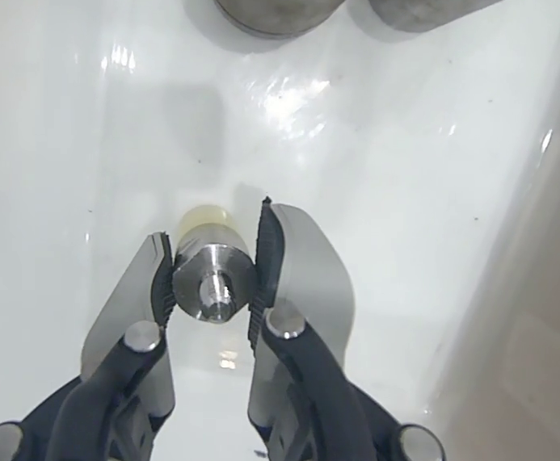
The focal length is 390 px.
Q1. What depth does the camera see the small metal fitting near (x=205, y=295) at?
A1. Roughly 0.106 m

Q2. Looking at this photo, is point (x=104, y=358) or point (x=423, y=406) farther from where the picture was taken?
A2. Point (x=423, y=406)

Q3. Point (x=474, y=416) — depth?
A3. Roughly 0.175 m

Q4. please estimate depth for point (x=98, y=416)
A4. Roughly 0.066 m

Q5. Is the distance from the camera to point (x=152, y=353) greater than the distance to point (x=78, y=91)? Answer yes or no.
A5. No

